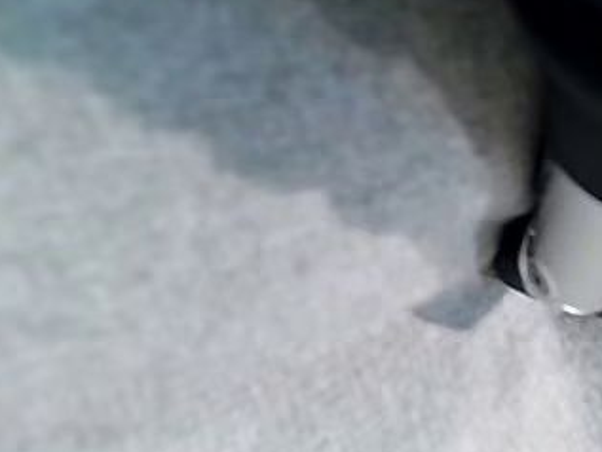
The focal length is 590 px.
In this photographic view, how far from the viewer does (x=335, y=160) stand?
3.21 inches

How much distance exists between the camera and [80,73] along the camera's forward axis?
7.6 centimetres

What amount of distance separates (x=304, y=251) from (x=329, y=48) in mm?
28

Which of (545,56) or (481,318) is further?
(481,318)

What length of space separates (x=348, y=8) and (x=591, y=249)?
1.89 inches

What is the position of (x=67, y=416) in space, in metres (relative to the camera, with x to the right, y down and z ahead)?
(-0.029, 0.024, 0.081)

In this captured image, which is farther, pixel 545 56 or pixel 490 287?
pixel 490 287

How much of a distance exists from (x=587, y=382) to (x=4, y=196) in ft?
0.31

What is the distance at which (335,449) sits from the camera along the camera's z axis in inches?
3.46

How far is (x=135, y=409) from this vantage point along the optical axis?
85mm

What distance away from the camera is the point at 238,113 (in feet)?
0.26

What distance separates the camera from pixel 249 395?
0.293ft

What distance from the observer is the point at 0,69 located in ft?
0.24

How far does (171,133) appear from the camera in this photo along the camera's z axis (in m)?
0.08

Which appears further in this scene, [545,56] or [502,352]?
[502,352]

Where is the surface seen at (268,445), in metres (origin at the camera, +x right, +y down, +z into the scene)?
(-0.004, 0.032, 0.088)

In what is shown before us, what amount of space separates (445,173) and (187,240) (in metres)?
0.04

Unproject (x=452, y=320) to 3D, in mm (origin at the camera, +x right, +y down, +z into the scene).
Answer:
(24, 15, 93)

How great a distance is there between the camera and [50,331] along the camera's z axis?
77mm

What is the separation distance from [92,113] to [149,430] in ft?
0.14

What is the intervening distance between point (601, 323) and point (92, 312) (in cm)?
8.4
